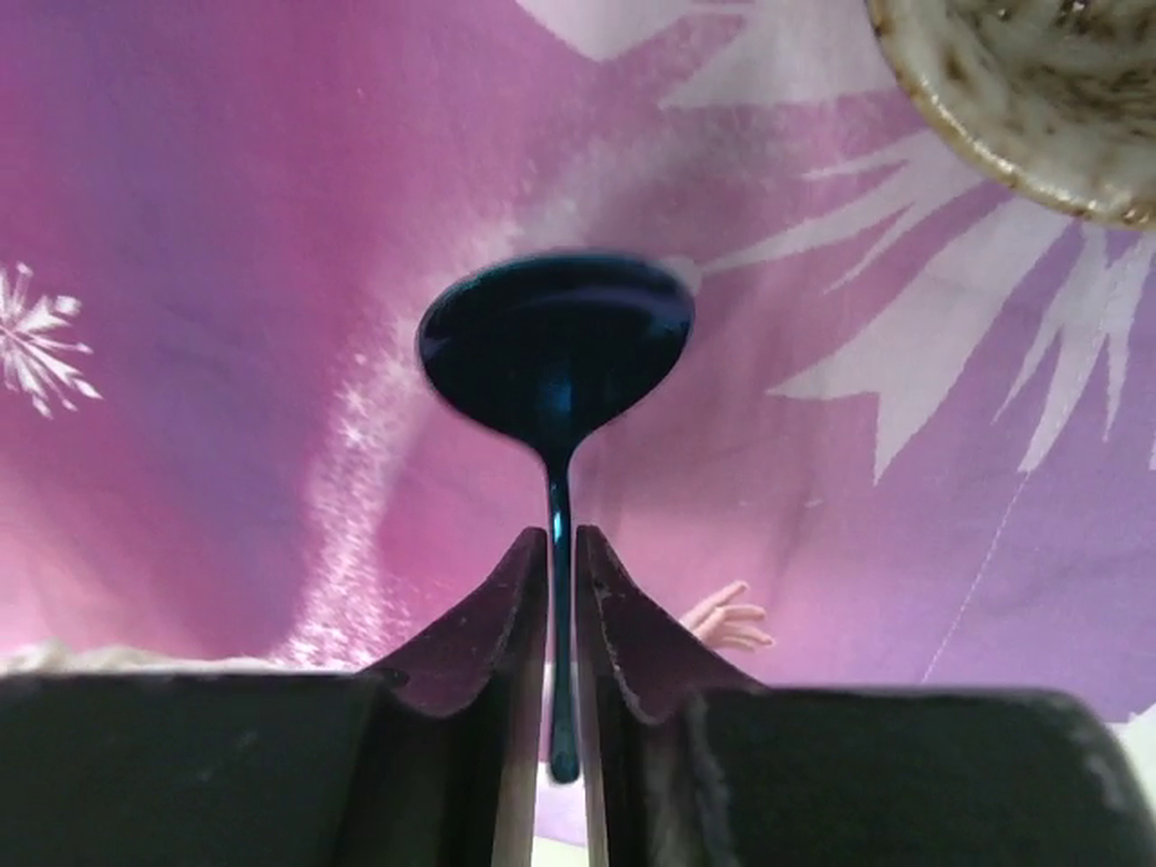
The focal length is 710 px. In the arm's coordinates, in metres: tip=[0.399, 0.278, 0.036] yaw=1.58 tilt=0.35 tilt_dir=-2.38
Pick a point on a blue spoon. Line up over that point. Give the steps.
Blue spoon: pixel (539, 347)
Spot straight below the gripper: (570, 507)
Offset right in the picture ≈ -0.001 m
Offset up in the picture ≈ 0.049 m
Picture right, in the arm's axes = (cos(yaw), sin(yaw)) = (cos(1.58), sin(1.58)) = (-0.009, 1.000)
Picture up, in the arm's axes = (-sin(yaw), cos(yaw)) = (-1.000, -0.009)
Move = offset right × picture right + offset up × picture up = -0.001 × (-0.009, 1.000) + 0.049 × (-1.000, -0.009) = (-0.049, -0.001) m
New position = tip + move = (0.399, 0.278) + (-0.049, -0.001) = (0.350, 0.277) m
Length of the move = √((-0.049)² + (-0.001)²) = 0.049 m
Lined up before the move (within 0.02 m)? 0.049 ≥ 0.02, so no
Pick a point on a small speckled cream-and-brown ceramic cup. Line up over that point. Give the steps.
Small speckled cream-and-brown ceramic cup: pixel (1037, 89)
Spot straight below the gripper: (570, 507)
Offset right in the picture ≈ 0.061 m
Offset up in the picture ≈ 0.089 m
Picture right, in the arm's axes = (cos(yaw), sin(yaw)) = (cos(1.58), sin(1.58)) = (-0.009, 1.000)
Picture up, in the arm's axes = (-sin(yaw), cos(yaw)) = (-1.000, -0.009)
Move = offset right × picture right + offset up × picture up = 0.061 × (-0.009, 1.000) + 0.089 × (-1.000, -0.009) = (-0.090, 0.060) m
New position = tip + move = (0.399, 0.278) + (-0.090, 0.060) = (0.309, 0.338) m
Length of the move = √((-0.090)² + 0.060²) = 0.108 m
Lined up before the move (within 0.02 m)? 0.108 ≥ 0.02, so no
